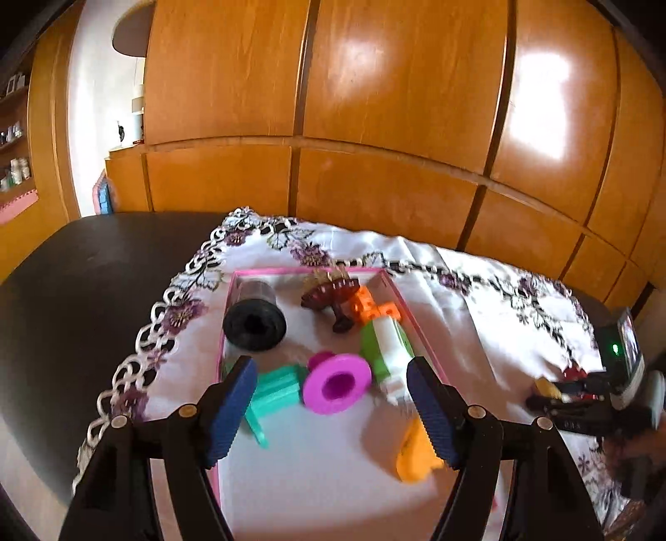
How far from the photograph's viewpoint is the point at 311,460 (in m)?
0.17

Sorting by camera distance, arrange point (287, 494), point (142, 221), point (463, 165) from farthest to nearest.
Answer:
point (142, 221)
point (463, 165)
point (287, 494)

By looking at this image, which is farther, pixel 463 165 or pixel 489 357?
pixel 463 165

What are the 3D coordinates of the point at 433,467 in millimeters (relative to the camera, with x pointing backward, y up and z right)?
(-152, -136, 79)

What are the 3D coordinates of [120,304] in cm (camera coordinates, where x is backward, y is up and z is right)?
(-26.6, -1.8, -29.1)

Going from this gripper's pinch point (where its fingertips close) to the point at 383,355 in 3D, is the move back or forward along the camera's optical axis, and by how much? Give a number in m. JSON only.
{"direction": "forward", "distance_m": 0.070}

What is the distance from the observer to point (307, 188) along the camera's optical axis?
0.48 metres

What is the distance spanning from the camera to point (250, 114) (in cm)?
39.2

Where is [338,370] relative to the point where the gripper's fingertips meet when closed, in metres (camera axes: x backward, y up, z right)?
(-0.053, -0.024, 0.006)

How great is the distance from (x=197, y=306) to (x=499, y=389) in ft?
1.22

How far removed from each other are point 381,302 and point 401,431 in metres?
0.15

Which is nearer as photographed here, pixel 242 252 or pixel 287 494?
pixel 287 494

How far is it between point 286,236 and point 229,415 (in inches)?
14.64

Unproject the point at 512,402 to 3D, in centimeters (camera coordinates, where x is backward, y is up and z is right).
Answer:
(-22.0, -12.8, 20.9)

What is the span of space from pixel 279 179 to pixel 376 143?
20.4 cm

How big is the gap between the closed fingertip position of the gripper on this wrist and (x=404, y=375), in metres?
0.09

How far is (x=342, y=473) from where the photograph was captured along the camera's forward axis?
0.16m

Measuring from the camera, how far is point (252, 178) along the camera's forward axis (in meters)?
0.48

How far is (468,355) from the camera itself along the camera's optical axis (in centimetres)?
27.0

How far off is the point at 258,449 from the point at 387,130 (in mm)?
506

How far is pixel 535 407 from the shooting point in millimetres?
207

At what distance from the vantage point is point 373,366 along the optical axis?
0.21 metres

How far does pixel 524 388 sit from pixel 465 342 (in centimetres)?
10.6

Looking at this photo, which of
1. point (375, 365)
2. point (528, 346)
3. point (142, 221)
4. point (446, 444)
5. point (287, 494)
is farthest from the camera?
point (142, 221)

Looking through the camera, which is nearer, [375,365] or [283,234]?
[375,365]

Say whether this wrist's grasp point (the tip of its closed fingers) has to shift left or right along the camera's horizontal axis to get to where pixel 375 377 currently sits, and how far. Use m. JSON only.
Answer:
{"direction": "right", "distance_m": 0.038}

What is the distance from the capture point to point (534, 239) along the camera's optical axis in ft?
1.59
